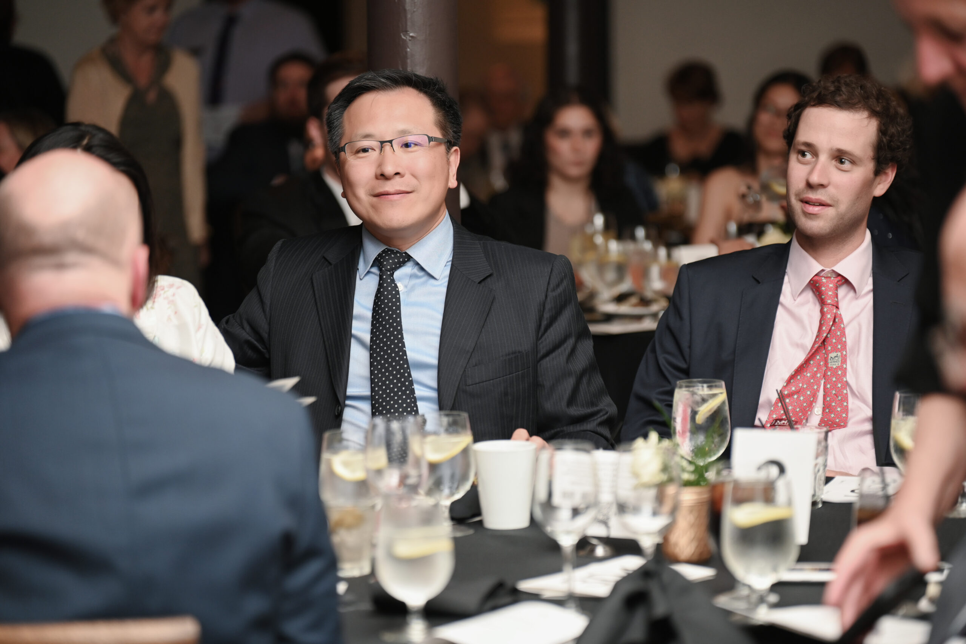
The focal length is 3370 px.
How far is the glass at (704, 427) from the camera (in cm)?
464.3
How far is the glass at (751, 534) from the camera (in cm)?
373.8
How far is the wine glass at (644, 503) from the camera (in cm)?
387.7
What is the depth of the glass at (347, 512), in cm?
415.6
